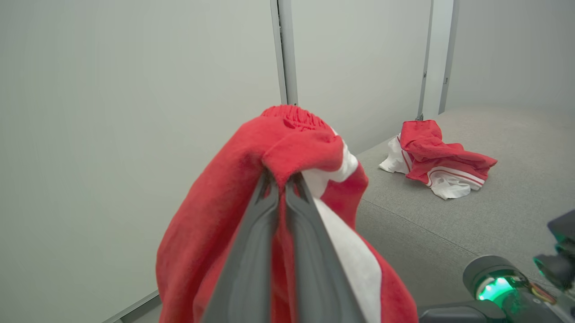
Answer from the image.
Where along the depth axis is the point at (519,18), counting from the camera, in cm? 85.2 centimeters
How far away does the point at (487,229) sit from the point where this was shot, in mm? 367 millimeters
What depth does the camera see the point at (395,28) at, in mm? 1054 millimeters
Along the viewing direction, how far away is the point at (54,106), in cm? 41.3 centimeters
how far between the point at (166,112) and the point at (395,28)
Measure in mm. 1103 millimeters
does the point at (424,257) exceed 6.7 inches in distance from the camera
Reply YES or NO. YES
